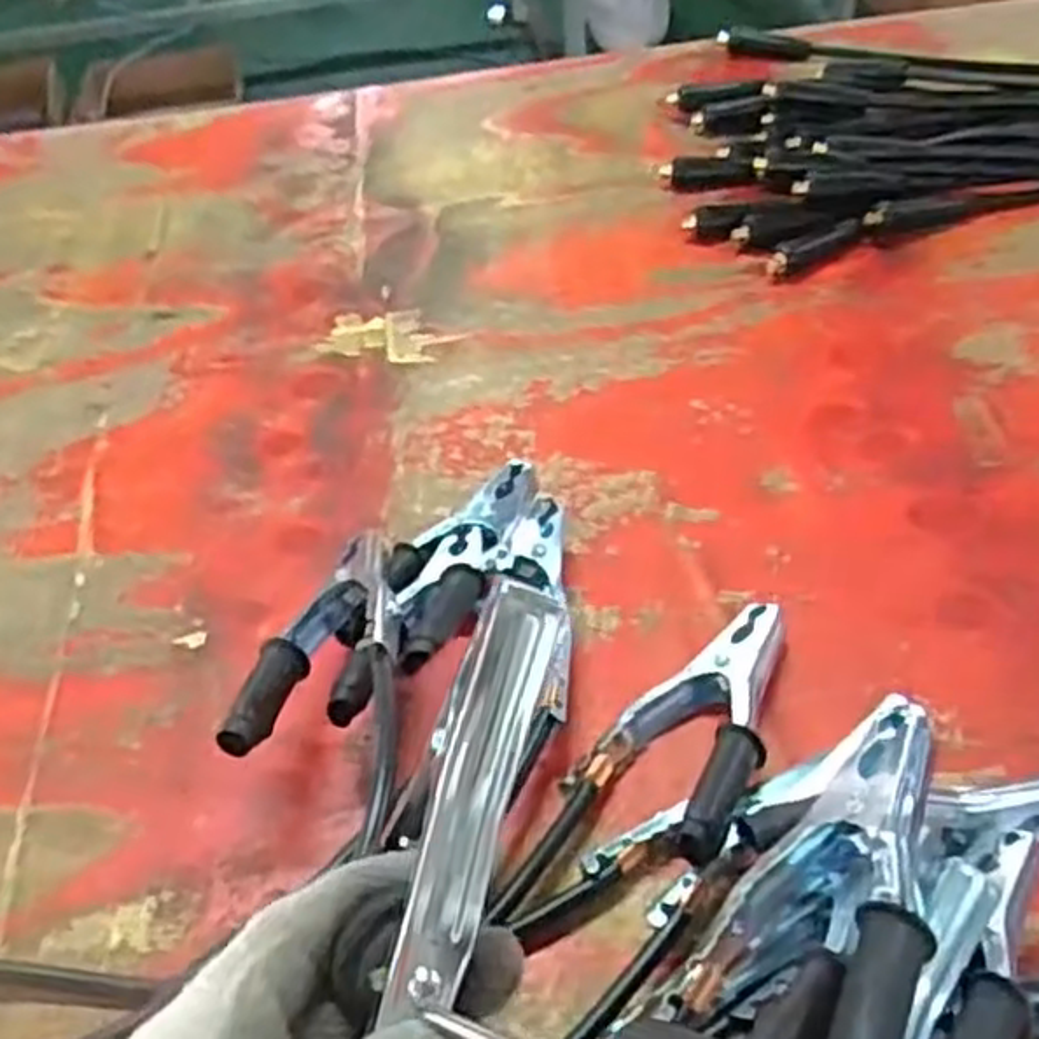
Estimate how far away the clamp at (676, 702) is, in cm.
47.9
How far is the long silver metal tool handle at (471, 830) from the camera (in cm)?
26.5
